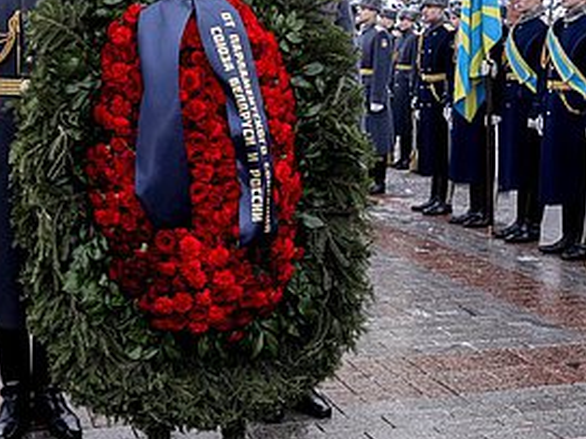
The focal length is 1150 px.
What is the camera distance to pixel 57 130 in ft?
12.5

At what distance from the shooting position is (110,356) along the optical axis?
12.8 feet

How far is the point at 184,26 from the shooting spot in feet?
12.4

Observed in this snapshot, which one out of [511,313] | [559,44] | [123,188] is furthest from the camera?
[559,44]

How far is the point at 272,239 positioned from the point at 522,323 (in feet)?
9.81

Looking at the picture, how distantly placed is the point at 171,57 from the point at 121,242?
656mm

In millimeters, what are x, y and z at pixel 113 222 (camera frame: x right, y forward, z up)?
(-606, 3843, -11)

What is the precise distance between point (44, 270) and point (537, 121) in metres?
6.16

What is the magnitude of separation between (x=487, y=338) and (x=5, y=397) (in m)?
2.74

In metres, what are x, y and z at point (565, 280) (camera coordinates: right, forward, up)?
(1.84, 7.91, -0.41)

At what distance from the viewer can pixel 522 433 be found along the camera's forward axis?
469 centimetres

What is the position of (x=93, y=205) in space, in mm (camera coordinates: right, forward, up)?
(-680, 3887, 48)

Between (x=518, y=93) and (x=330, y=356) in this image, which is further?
(x=518, y=93)

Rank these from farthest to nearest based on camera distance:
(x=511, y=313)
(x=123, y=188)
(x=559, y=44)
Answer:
(x=559, y=44)
(x=511, y=313)
(x=123, y=188)

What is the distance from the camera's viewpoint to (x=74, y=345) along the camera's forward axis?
389 cm

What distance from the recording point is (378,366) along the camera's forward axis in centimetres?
562

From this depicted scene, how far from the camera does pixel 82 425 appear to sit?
15.5 ft

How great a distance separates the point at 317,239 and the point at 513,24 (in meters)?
6.17

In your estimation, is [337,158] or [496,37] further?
[496,37]

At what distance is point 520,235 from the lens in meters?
9.52

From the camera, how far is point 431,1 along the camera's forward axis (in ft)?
38.2

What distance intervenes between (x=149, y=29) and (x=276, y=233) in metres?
0.83

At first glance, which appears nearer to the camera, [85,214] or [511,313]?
[85,214]
